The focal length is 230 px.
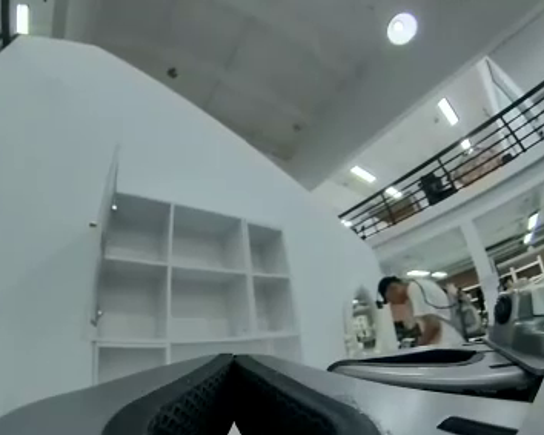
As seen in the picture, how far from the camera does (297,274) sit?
1.704 meters

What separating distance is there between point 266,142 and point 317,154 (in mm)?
1232

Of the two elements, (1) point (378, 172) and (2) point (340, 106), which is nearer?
(2) point (340, 106)

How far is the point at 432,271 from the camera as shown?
18.135ft

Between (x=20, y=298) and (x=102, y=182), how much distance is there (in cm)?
73.9

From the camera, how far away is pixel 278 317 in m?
1.249

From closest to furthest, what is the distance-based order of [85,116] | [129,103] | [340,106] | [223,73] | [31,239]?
[31,239]
[85,116]
[129,103]
[223,73]
[340,106]

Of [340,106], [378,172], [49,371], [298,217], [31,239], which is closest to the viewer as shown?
[49,371]

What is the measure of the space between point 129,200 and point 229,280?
25.71 inches

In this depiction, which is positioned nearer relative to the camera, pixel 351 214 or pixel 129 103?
pixel 129 103

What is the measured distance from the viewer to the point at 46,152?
0.924 meters

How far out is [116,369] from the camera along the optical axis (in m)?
0.711

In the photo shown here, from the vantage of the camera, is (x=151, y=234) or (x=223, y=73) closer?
(x=151, y=234)

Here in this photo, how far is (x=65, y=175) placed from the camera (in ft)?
3.110

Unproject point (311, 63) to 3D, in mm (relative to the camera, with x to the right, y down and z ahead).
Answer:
(890, -3158, 4456)

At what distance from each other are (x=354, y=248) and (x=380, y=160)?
4.163m

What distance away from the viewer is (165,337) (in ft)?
2.474

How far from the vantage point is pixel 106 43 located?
292.4cm

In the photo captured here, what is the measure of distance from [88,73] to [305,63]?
4.211 m

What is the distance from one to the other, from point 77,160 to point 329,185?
217.68 inches

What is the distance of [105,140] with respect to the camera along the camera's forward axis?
1206mm

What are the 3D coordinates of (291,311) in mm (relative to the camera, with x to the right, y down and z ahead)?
(115, 503, 1204)

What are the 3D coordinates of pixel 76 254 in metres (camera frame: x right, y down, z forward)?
(-0.899, 0.156, 0.829)
